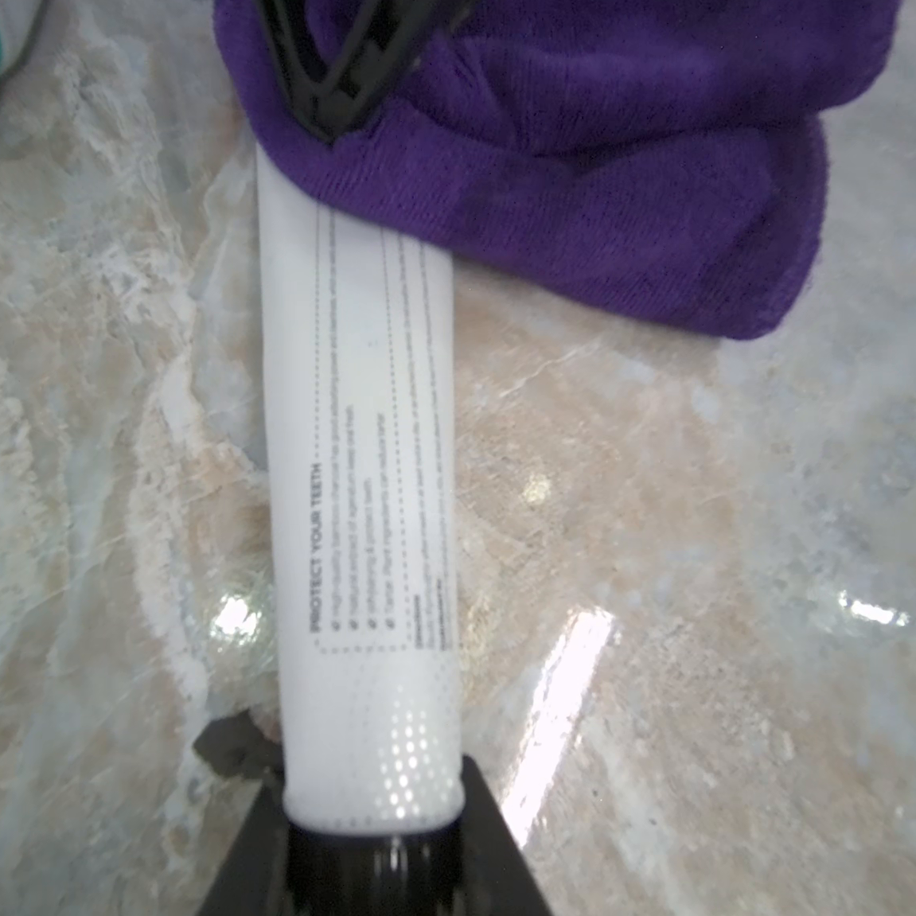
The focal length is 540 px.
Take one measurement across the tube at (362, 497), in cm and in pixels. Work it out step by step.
True size ≈ 10.7 cm
Edge pixels: (354, 218), (372, 837)
Size in the image = √((372 − 354)² + (837 − 218)²) = 619 px
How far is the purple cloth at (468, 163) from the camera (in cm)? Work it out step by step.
True size ≈ 12.8 cm
Edge pixels: (276, 163), (826, 163)
Size in the image = 826 − 276 = 550 px
Depth = focal length × true size ÷ size in the image = 540 × 12.8 ÷ 550 = 12.6 cm
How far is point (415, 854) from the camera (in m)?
0.072
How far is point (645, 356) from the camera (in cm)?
13.0
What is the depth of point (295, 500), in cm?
9.4
